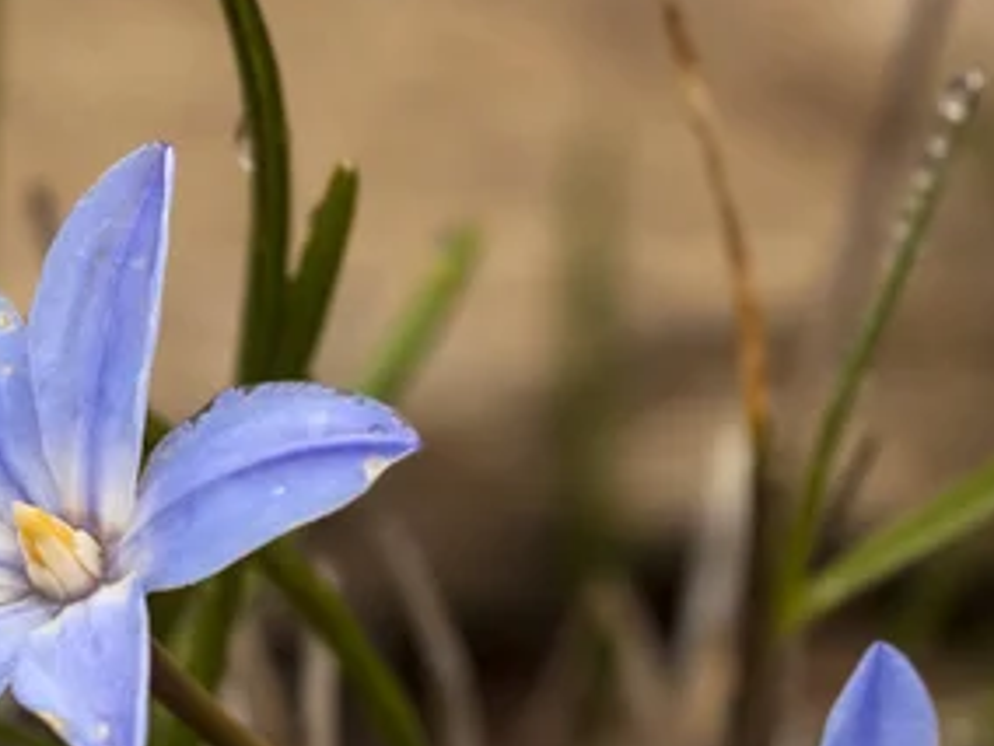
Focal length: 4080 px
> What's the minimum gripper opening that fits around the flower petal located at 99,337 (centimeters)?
0.6 cm or so.
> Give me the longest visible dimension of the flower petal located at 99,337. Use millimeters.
Maybe 17 mm.
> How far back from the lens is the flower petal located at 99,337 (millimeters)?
191 mm or so.
